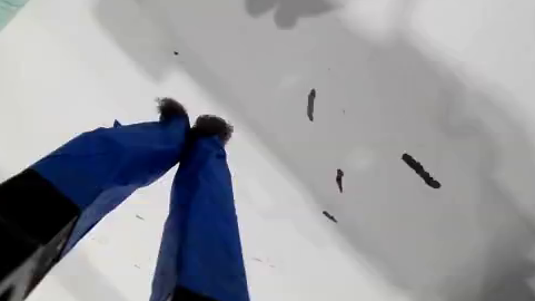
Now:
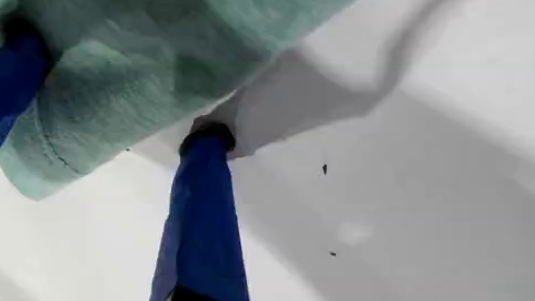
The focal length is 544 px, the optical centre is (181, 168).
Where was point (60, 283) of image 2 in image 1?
[13, 129]
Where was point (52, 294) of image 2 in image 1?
[8, 144]
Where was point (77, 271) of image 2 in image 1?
[26, 113]
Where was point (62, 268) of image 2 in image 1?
[14, 111]
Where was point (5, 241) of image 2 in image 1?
out of view
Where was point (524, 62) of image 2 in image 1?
out of view
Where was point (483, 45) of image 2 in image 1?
out of view
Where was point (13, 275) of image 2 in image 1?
out of view
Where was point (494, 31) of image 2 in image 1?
out of view
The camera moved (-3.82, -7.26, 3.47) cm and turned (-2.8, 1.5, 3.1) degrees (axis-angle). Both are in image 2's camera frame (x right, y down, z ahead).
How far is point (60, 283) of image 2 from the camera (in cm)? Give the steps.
In image 1: (13, 129)
Lens distortion: small
With the camera's turn undone = (13, 129) rotated by (2.8, -1.5, -3.1) degrees = (-6, 111)
Shift in y = 111 - 283 = -172 px
Pixels from centre = 111 - 168 = -57 px
Depth = (focal length * move down - pixels from centre * move ahead) / shift = (544 * (-7.26) - (-57) * 3.47) / (-172) = (-3949.44 - (-197.79)) / (-172) = -3751.65 / (-172) = 21.8 cm
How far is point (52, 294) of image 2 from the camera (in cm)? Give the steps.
In image 1: (8, 144)
Lens distortion: small
With the camera's turn undone = (8, 144) rotated by (2.8, -1.5, -3.1) degrees = (-10, 127)
Shift in y = 127 - 294 = -167 px
Pixels from centre = 127 - 168 = -41 px
Depth = (focal length * move down - pixels from centre * move ahead) / shift = (544 * (-7.26) - (-41) * 3.47) / (-167) = (-3949.44 - (-142.27)) / (-167) = -3807.17 / (-167) = 22.8 cm
